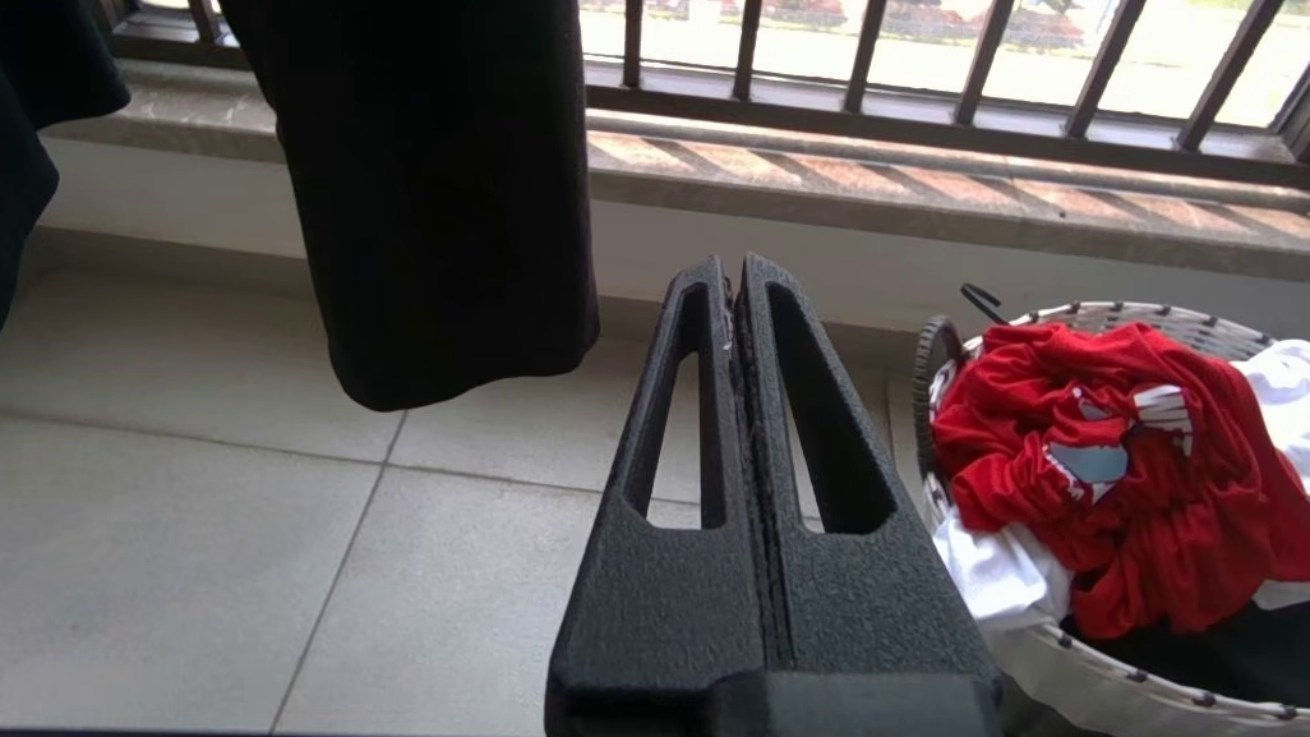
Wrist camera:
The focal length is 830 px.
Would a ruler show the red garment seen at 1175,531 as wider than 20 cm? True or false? false
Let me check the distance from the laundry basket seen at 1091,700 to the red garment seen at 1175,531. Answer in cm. 12.7 cm
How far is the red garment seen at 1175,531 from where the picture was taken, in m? 0.509 m
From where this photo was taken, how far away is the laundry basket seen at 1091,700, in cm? 53.7 cm
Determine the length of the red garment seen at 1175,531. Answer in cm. 21.7 cm
